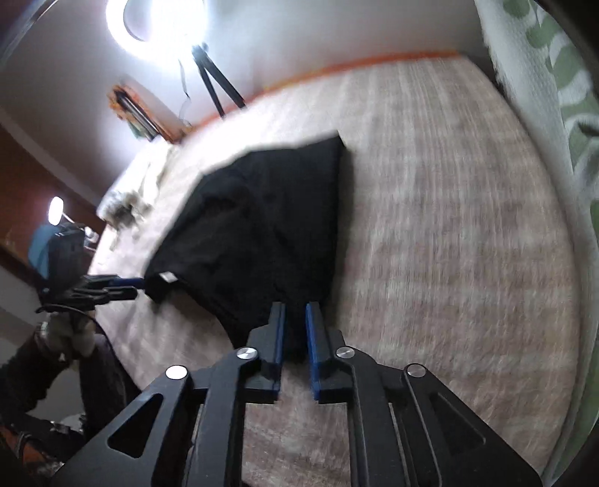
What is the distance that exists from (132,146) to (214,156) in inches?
31.01

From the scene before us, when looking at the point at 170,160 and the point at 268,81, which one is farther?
the point at 170,160

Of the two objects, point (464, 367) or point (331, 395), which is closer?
point (331, 395)

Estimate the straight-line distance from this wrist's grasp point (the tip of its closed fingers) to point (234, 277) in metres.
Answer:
0.06

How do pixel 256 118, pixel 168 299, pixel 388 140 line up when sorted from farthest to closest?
pixel 256 118 → pixel 168 299 → pixel 388 140

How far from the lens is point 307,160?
0.21 m

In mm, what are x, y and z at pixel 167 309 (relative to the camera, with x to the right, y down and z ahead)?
(-152, 72, 235)

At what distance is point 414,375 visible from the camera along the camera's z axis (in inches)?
2.37

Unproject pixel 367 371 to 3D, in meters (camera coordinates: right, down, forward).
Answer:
(0.023, 0.040, 0.065)

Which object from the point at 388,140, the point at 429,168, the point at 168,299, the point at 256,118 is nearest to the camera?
the point at 429,168

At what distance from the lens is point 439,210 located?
13.8 cm

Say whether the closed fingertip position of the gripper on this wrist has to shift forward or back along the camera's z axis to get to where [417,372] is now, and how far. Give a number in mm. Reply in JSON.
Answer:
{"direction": "back", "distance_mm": 68}

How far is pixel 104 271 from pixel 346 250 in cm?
63.6

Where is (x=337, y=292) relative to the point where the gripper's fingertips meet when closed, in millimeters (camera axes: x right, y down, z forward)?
(27, -7, 22)

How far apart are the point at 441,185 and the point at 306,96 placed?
28.3 centimetres

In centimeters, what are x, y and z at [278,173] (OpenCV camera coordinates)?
(-1.6, -7.0, 20.4)

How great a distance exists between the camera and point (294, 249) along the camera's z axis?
0.16m

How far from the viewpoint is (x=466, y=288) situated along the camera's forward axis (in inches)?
4.23

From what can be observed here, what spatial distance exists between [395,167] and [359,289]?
0.11 meters

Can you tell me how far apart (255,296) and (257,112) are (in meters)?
0.37

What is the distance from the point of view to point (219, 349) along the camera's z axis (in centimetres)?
17.6

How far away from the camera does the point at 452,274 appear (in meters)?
0.12

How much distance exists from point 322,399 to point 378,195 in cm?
15.2

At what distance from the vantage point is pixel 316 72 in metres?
0.39

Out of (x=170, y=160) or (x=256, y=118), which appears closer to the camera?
(x=256, y=118)

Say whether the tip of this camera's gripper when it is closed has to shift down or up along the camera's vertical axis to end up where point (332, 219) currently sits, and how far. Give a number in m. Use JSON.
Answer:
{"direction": "up", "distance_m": 0.059}

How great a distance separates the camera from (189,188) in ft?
1.16
